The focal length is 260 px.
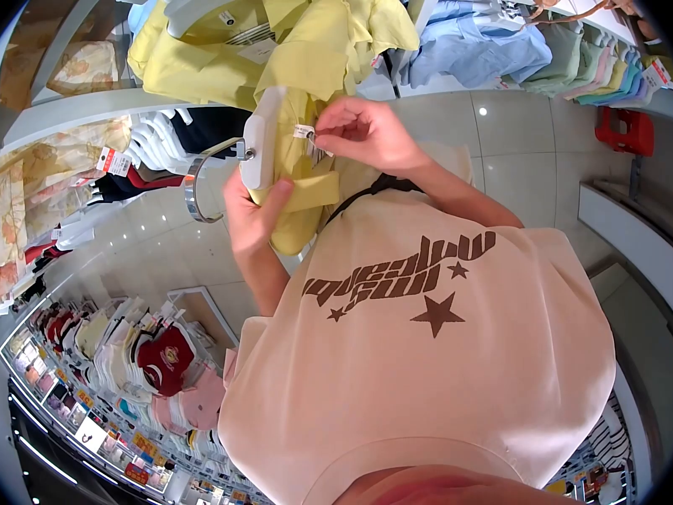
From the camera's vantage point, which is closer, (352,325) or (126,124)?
(352,325)

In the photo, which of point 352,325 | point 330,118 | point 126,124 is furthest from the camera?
point 126,124

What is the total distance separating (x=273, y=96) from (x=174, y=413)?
2301mm

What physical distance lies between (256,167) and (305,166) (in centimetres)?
14.1

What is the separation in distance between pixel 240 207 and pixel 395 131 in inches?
7.82

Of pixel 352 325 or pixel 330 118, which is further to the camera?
pixel 330 118

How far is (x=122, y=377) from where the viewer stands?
1.184 meters

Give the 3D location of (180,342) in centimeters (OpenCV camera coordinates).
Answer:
(-115.6, 66.0, 157.0)

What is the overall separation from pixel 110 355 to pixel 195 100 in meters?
1.769

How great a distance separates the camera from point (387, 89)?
1.167 meters

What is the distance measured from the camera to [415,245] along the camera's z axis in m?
0.285

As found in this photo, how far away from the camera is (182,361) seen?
155.8 cm

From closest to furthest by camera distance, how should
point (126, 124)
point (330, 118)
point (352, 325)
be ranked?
point (352, 325), point (330, 118), point (126, 124)

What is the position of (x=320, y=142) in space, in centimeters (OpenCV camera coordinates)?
(-1.8, -12.9, 28.4)

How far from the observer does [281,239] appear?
1.130ft

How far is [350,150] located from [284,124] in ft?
0.270

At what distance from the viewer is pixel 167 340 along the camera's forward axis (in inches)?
58.52

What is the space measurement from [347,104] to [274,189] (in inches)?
5.22

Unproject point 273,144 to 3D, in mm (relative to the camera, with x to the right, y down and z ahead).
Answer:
(-66, -114, 251)

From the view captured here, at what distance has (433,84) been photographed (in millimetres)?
1097

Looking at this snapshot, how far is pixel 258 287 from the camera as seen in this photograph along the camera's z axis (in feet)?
1.256

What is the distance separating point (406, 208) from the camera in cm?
34.2
